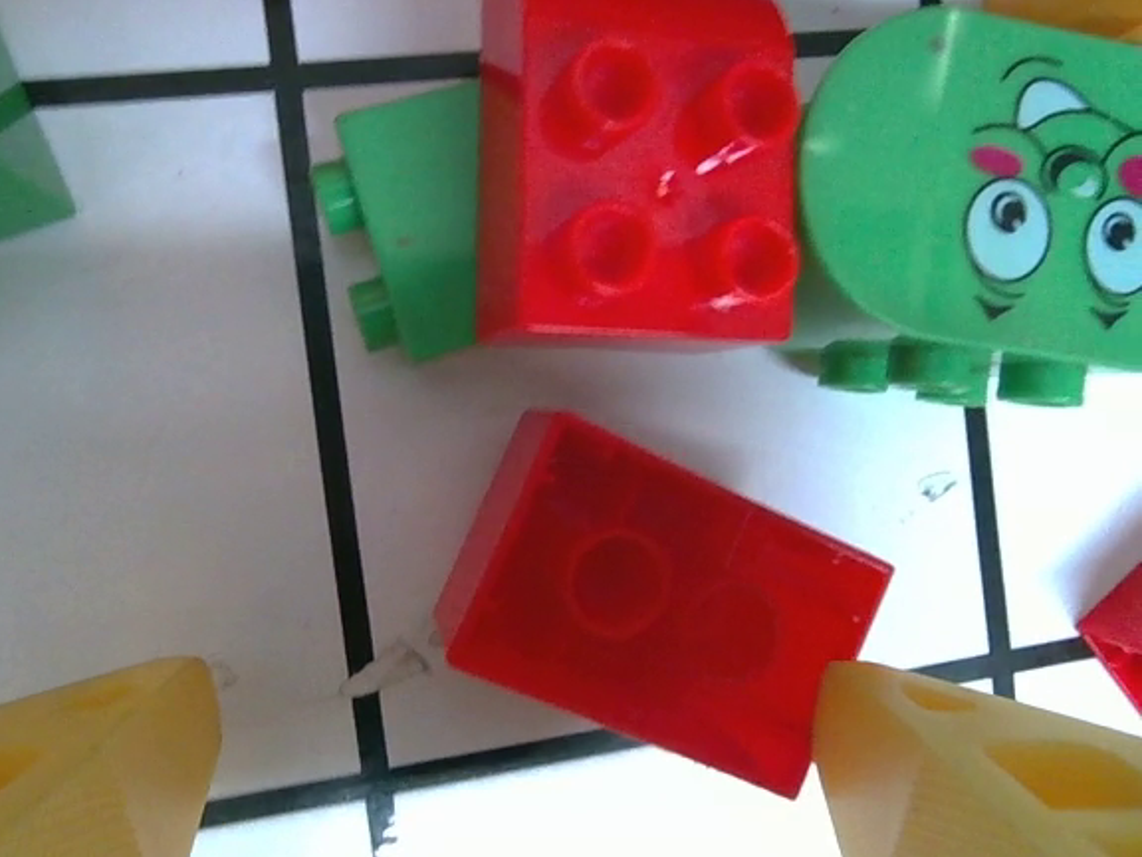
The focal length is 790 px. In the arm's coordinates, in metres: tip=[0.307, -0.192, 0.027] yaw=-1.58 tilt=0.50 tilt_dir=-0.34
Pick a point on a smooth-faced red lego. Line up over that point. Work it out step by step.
Smooth-faced red lego: pixel (667, 598)
Going straight down, the gripper lands at: (515, 698)
Gap right in the picture ≈ 0.018 m
Gap up in the picture ≈ 0.012 m
Picture right, in the arm's axes = (cos(yaw), sin(yaw)) = (cos(-1.58), sin(-1.58)) = (-0.009, -1.000)
Picture up, in the arm's axes = (-sin(yaw), cos(yaw)) = (1.000, -0.009)
Move = gap right × picture right + gap up × picture up = 0.018 × (-0.009, -1.000) + 0.012 × (1.000, -0.009) = (0.012, -0.018) m
New position = tip + move = (0.307, -0.192) + (0.012, -0.018) = (0.319, -0.210) m
Distance to move = √(0.012² + (-0.018)²) = 0.022 m
Lined up already (within 0.02 m)? 0.022 ≥ 0.02, so no
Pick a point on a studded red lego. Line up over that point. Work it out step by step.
Studded red lego: pixel (637, 169)
Going straight down, the gripper lands at: (515, 698)
Gap right in the picture ≈ 0.009 m
Gap up in the picture ≈ 0.059 m
Picture right, in the arm's axes = (cos(yaw), sin(yaw)) = (cos(-1.58), sin(-1.58)) = (-0.009, -1.000)
Picture up, in the arm's axes = (-sin(yaw), cos(yaw)) = (1.000, -0.009)
Move = gap right × picture right + gap up × picture up = 0.009 × (-0.009, -1.000) + 0.059 × (1.000, -0.009) = (0.059, -0.010) m
New position = tip + move = (0.307, -0.192) + (0.059, -0.010) = (0.366, -0.202) m
Distance to move = √(0.059² + (-0.010)²) = 0.060 m
Lined up already (within 0.02 m)? 0.060 ≥ 0.02, so no
